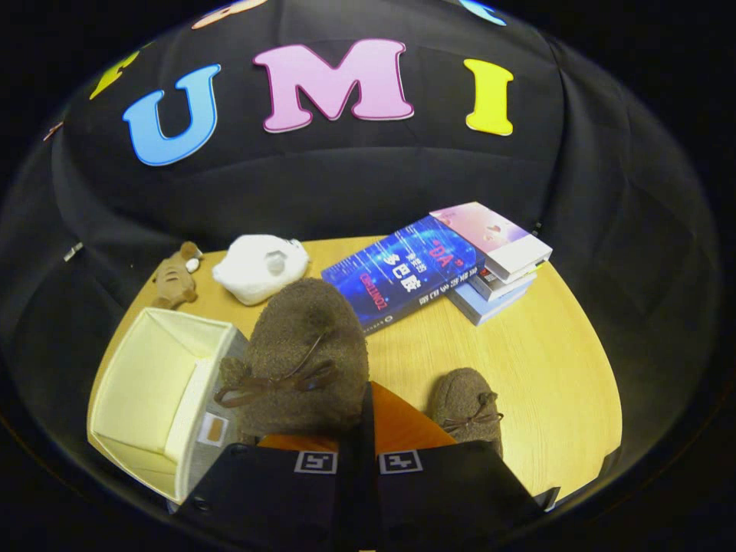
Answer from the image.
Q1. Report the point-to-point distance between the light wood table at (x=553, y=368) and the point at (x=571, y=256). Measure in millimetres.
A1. 682 mm.

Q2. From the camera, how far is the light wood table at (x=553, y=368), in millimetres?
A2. 314 mm.

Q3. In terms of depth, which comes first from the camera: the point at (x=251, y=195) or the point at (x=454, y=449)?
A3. The point at (x=454, y=449).

